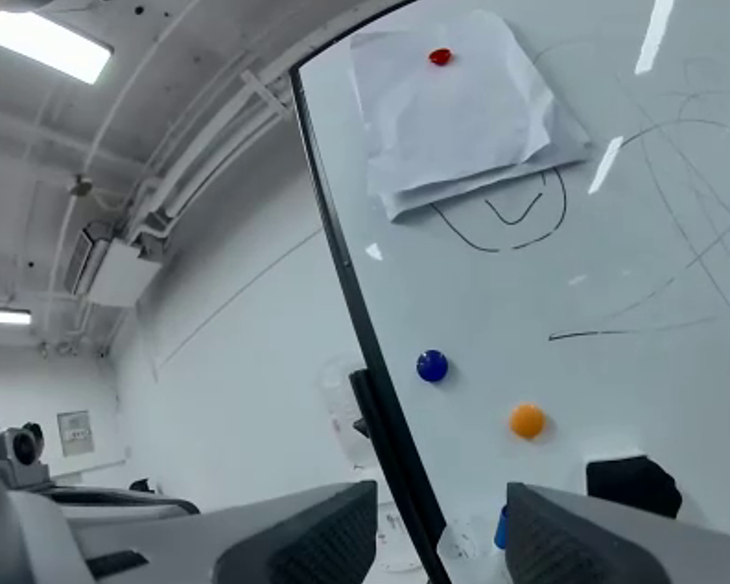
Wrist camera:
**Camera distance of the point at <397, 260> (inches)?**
Looks like 11.3 in.

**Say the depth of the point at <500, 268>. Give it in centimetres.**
It's 23.1 cm away.

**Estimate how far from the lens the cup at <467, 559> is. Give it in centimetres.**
About 17.9 cm.

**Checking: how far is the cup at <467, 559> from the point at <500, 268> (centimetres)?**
Roughly 28.9 cm.

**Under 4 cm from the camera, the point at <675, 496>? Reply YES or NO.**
NO

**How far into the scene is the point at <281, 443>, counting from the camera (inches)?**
It's 61.0 in away.

